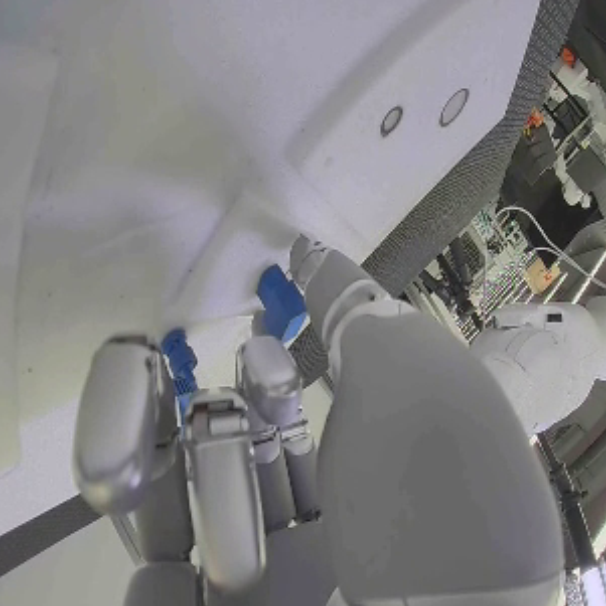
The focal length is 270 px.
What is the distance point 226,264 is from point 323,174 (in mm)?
52

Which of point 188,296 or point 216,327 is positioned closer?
point 188,296

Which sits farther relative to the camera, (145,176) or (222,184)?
(222,184)

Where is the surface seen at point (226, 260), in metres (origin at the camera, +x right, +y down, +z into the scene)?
(-0.033, -0.015, 0.118)

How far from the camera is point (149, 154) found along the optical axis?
0.207 ft

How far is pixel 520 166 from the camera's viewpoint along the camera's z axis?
1.433 m

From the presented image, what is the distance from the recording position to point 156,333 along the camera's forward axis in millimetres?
118

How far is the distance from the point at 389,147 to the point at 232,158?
3.27 inches

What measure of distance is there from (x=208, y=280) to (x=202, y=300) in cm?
1.2

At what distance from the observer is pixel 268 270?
141 millimetres

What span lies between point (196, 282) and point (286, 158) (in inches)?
2.18

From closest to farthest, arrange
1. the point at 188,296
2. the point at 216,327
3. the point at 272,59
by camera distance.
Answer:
the point at 272,59
the point at 188,296
the point at 216,327

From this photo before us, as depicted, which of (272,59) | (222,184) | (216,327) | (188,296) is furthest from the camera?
(216,327)

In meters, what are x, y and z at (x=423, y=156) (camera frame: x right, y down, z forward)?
(0.074, -0.078, 0.156)

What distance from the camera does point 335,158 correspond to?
0.362 ft

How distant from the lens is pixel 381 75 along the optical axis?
8.7 cm

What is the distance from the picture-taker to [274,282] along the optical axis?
13.6 centimetres

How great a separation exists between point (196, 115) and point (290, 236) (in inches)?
3.01

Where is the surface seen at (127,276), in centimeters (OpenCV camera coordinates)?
(-6.0, -0.9, 8.5)

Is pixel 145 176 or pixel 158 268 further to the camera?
pixel 158 268

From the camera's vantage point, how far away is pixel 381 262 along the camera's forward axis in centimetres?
31.1

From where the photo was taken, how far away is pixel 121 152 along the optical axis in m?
0.057

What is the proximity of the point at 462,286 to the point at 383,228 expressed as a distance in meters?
0.580
